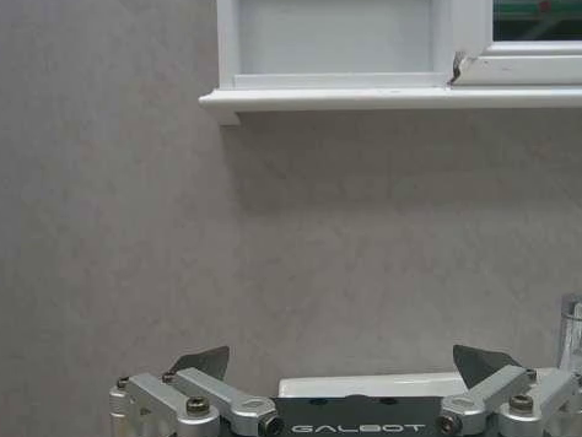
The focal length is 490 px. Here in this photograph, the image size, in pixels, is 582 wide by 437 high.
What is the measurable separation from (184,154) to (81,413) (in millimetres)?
408

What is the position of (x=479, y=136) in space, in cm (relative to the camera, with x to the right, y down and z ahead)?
(27.3, -11.8, 69.2)

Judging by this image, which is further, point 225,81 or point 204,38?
point 204,38

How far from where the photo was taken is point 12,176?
718 millimetres

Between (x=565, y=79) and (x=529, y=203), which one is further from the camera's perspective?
(x=529, y=203)

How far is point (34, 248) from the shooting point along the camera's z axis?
713 millimetres

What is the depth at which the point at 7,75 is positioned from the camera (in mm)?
723

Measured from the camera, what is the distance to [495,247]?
2.261ft

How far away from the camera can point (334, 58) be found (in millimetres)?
705

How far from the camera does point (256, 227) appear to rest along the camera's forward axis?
69.7cm

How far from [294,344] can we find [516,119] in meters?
0.458

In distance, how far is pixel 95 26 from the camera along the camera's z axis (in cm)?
71.9

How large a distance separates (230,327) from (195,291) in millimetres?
71

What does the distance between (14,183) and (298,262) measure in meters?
0.425

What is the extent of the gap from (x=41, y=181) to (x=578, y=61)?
72.6 cm

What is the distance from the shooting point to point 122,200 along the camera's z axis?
70.7 centimetres

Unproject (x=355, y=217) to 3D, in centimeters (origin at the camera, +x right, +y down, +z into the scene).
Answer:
(9.3, -0.1, 69.4)

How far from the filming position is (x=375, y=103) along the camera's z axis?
1.881 feet

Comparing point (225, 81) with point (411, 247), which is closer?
point (225, 81)

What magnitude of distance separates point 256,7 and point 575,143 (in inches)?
19.73

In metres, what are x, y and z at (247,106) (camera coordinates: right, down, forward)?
(-0.050, -0.131, 0.577)
